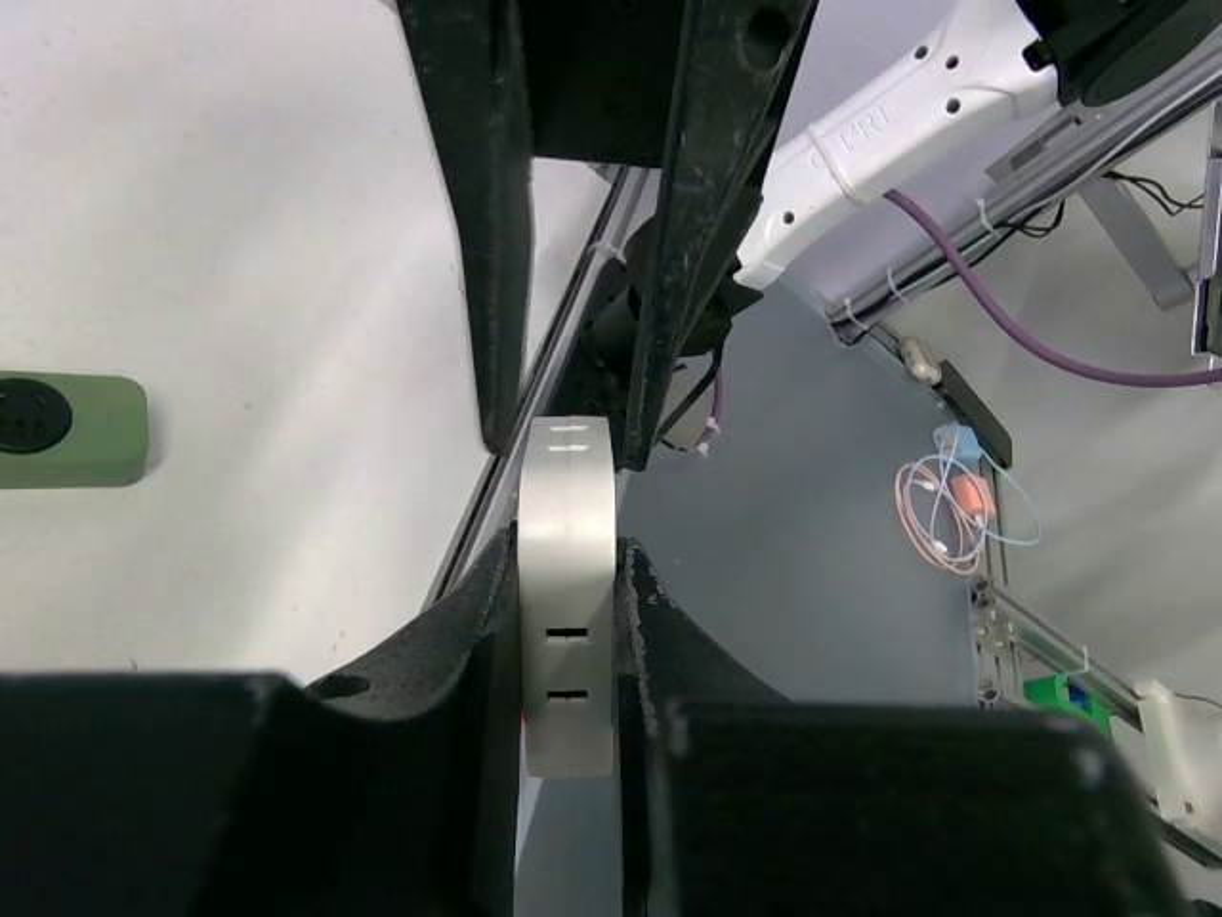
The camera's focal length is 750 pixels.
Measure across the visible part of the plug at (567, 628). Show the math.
Actual size ≈ 6.9 cm
Edges: (567, 417), (567, 776)
Apparent size = 776 - 417 = 359 px
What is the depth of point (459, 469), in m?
0.476
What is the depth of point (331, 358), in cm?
45.6
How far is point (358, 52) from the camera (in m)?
0.581
